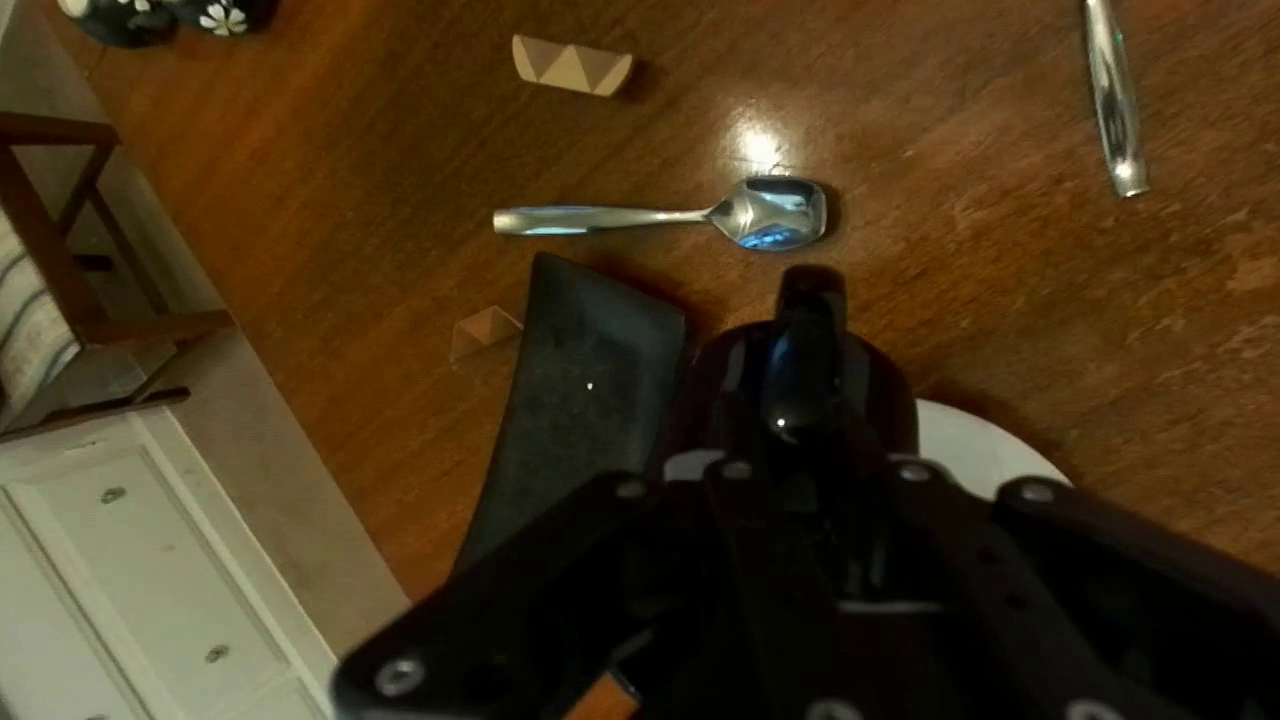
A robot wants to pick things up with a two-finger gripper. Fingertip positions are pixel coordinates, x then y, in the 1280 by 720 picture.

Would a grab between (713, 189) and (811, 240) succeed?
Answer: No

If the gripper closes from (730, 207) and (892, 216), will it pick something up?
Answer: No

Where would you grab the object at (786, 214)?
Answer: [[766, 269], [768, 155]]

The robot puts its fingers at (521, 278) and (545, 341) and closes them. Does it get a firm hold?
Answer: No

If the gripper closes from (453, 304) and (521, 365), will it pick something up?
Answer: Yes

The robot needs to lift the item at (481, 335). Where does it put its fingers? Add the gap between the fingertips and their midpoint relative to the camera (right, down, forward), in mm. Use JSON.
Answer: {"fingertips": [[473, 300], [497, 361]], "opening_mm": 41, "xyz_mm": [-101, -20, 465]}

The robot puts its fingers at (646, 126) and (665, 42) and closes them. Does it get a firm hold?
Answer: No

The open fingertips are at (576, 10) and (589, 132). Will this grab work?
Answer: Yes

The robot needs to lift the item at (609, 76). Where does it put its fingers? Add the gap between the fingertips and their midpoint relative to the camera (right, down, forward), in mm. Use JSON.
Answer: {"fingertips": [[573, 112], [587, 30]], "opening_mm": 44, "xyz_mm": [-36, -162, 409]}

